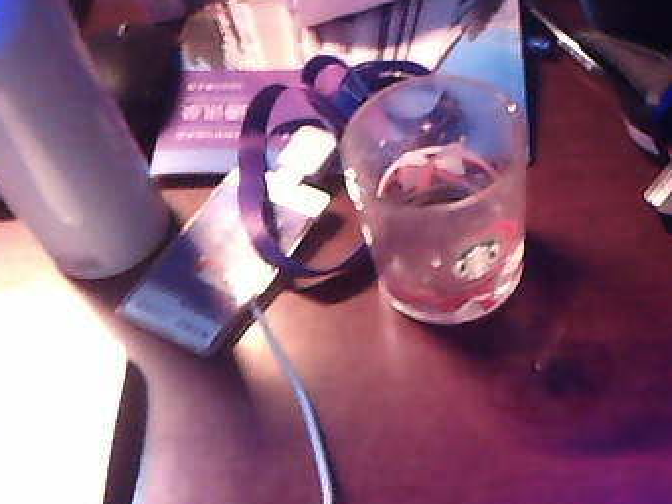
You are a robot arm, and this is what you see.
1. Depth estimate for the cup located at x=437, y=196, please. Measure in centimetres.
37.0
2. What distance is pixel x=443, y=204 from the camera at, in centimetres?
36.4
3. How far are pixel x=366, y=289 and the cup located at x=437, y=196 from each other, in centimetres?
9.0
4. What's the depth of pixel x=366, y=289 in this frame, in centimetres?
44.5
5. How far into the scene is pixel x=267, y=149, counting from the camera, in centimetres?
49.6
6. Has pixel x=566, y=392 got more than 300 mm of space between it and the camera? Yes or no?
yes
